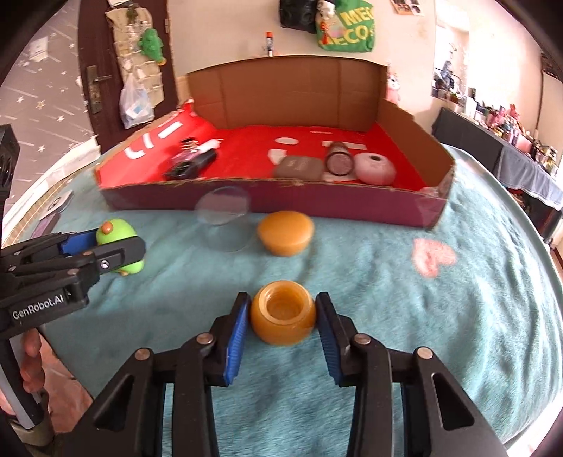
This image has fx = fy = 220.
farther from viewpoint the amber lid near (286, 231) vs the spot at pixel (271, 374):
the amber lid near (286, 231)
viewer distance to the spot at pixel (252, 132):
33.6 centimeters
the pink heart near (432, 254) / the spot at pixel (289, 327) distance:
13.4 centimeters
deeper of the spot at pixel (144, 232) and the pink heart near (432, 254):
the spot at pixel (144, 232)
